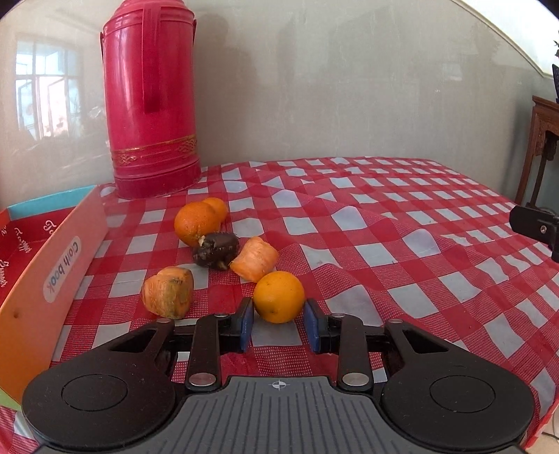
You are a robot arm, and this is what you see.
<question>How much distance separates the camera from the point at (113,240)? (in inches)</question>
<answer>It's about 9.7 inches away.</answer>
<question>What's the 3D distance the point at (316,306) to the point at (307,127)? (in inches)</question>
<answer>Best guess: 18.5 inches.</answer>
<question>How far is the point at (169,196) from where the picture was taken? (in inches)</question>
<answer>13.6 inches or so.</answer>
